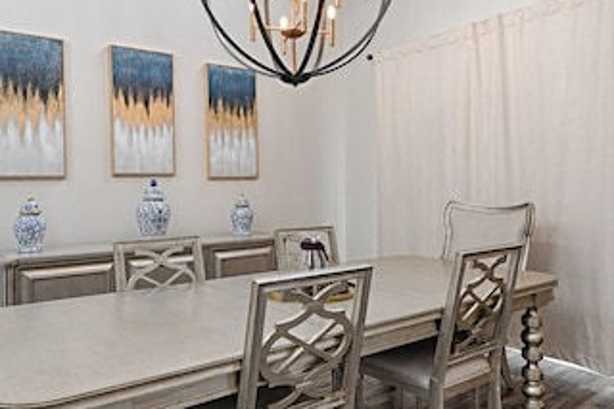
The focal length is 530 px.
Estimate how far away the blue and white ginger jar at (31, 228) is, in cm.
312.5
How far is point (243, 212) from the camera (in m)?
4.043
